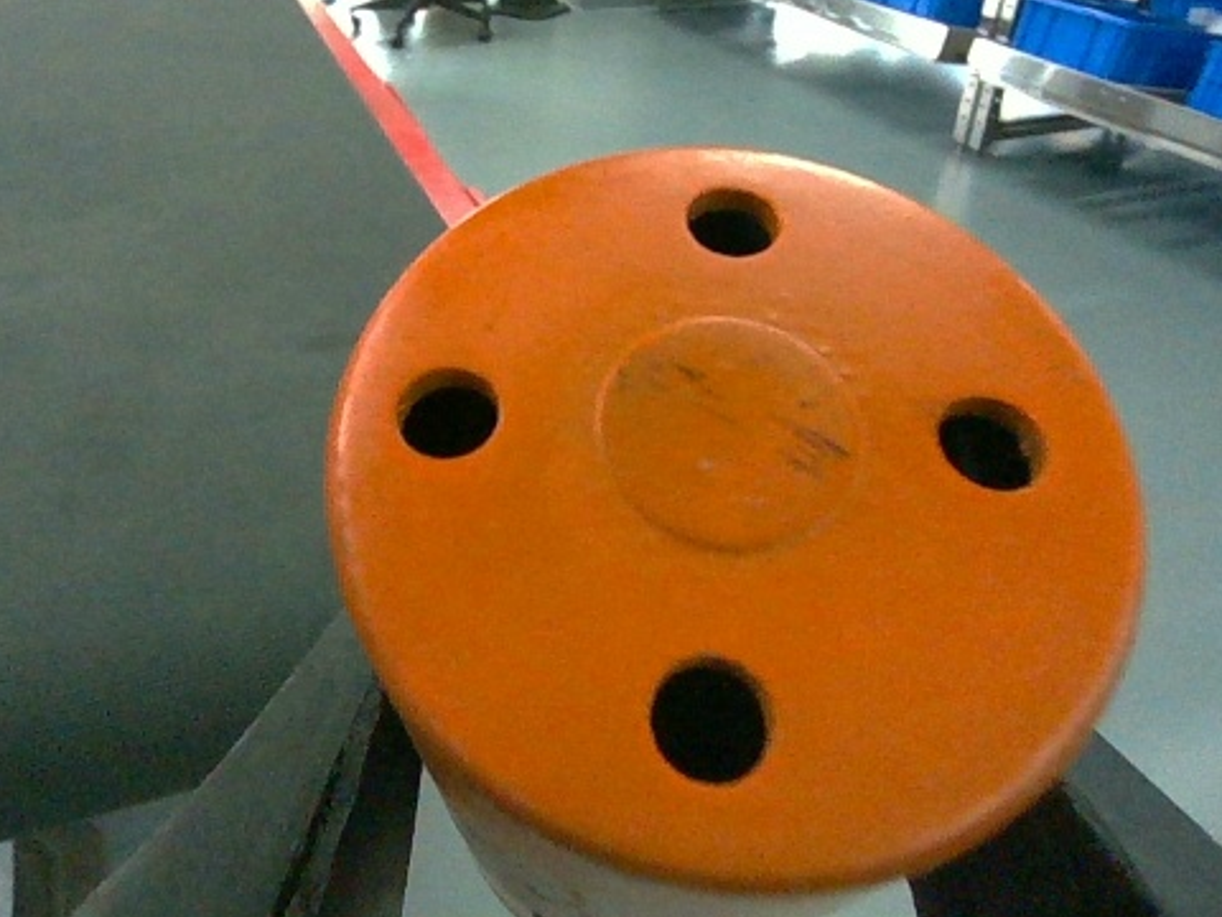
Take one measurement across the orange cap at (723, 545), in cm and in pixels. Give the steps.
Real span ≈ 4.7 cm
Edges: (599, 856), (868, 184)
Span in pixels = √((868 − 599)² + (856 − 184)²) = 724 px
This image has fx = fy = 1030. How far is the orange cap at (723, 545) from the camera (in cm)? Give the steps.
Distance from the camera = focal length × real span ÷ span in pixels = 1030 × 4.7 ÷ 724 = 6.7 cm
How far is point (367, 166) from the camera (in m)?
0.796
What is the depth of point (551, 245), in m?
0.069
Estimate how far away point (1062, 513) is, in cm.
6.4
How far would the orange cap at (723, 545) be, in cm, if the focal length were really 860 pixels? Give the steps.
Distance from the camera = focal length × real span ÷ span in pixels = 860 × 4.7 ÷ 724 = 5.6 cm
